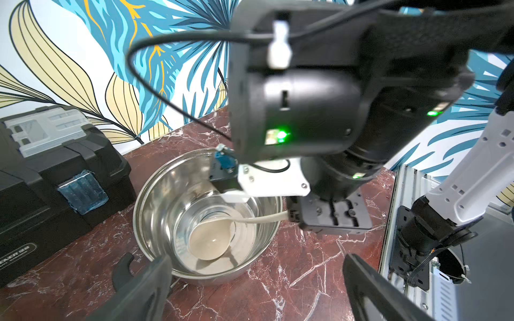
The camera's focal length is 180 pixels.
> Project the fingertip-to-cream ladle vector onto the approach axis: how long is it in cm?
19.3cm
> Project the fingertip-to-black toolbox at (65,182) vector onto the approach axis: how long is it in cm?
18.8cm
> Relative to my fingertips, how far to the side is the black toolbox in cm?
left by 31.8cm
